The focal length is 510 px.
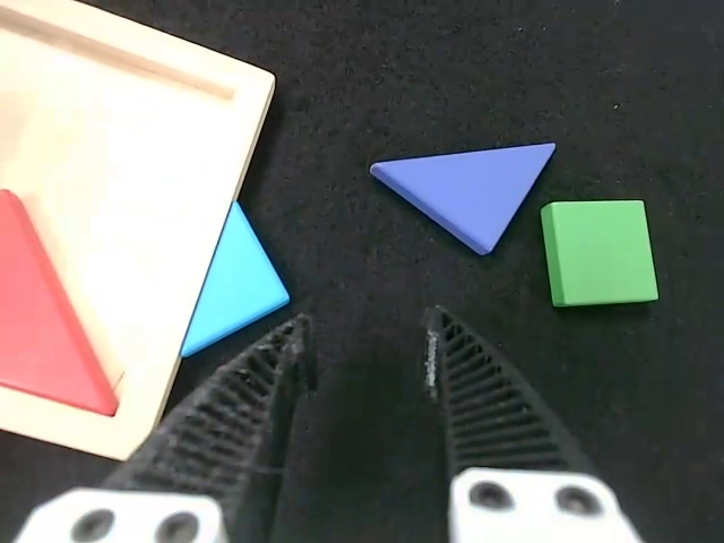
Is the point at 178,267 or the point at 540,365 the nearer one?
the point at 178,267

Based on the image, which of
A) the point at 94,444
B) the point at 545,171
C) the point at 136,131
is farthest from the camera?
the point at 545,171

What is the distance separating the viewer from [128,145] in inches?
6.17

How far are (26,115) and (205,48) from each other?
0.191ft

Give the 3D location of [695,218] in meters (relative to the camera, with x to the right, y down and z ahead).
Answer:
(0.128, -0.017, 0.194)

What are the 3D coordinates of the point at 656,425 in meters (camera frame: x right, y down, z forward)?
(0.102, 0.055, 0.174)

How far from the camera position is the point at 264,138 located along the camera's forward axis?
6.63 inches

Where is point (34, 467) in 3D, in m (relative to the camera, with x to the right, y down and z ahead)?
(-0.086, 0.055, 0.138)

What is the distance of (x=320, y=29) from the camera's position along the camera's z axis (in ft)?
0.589

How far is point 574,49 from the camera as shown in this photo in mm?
198

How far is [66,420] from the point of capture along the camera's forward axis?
136 millimetres

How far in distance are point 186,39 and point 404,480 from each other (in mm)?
157

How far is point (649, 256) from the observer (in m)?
0.176

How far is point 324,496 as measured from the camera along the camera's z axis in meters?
0.150

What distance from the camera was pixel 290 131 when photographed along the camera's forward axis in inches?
6.71

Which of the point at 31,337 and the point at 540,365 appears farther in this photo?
the point at 540,365

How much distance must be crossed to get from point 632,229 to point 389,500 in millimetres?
121

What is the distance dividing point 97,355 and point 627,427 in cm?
16.7

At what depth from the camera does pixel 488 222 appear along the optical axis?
169 millimetres

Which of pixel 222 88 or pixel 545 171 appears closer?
pixel 222 88

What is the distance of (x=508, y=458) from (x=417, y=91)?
0.132 m

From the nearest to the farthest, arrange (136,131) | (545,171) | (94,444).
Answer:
(94,444) < (136,131) < (545,171)
